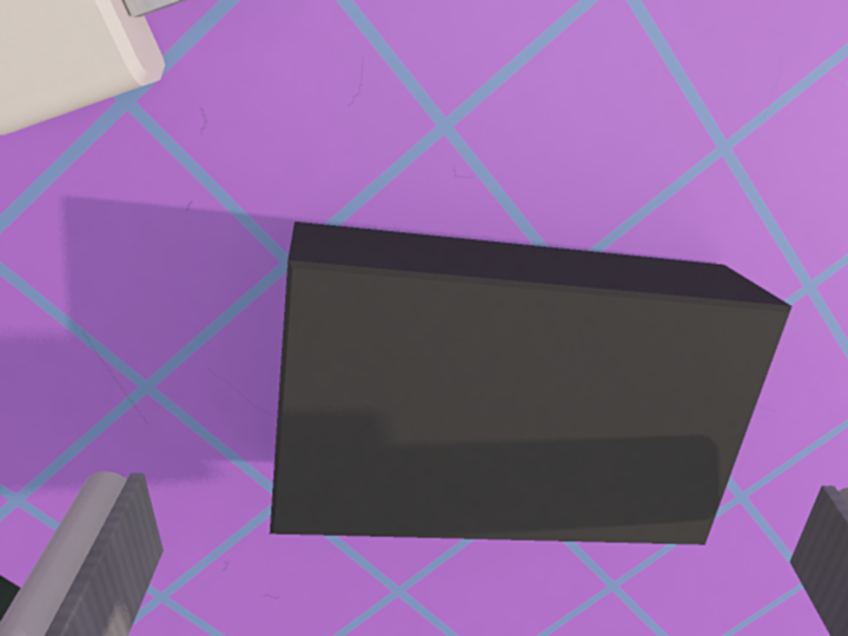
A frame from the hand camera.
The end effector reaches the box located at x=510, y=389 with its fingertips after moving 4 millimetres right, 21 millimetres up and 7 millimetres forward.
The end effector reaches point x=470, y=35 with its fingertips after moving 2 millimetres left, 69 millimetres up and 35 millimetres forward.
The end effector reaches point x=178, y=121 with its fingertips after moving 48 millimetres left, 57 millimetres up and 28 millimetres forward.
The end effector reaches point x=680, y=240 with its fingertips after moving 38 millimetres right, 33 millimetres up and 36 millimetres forward.
